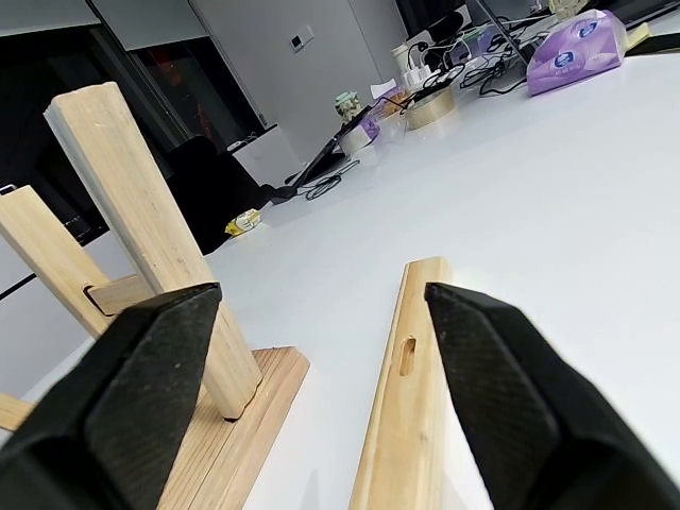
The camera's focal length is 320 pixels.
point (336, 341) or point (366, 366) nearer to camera point (366, 366)
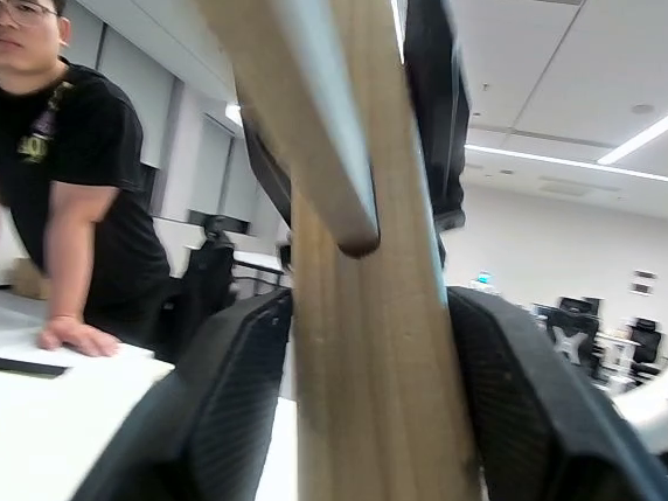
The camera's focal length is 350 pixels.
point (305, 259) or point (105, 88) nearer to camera point (305, 259)
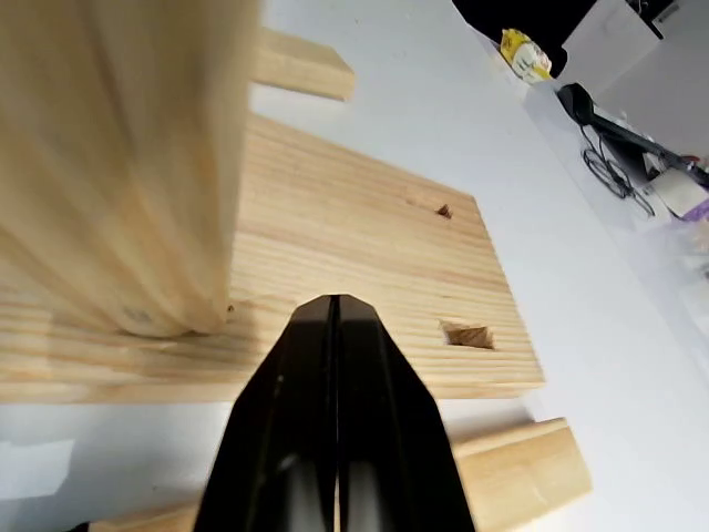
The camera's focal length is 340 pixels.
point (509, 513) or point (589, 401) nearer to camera point (509, 513)
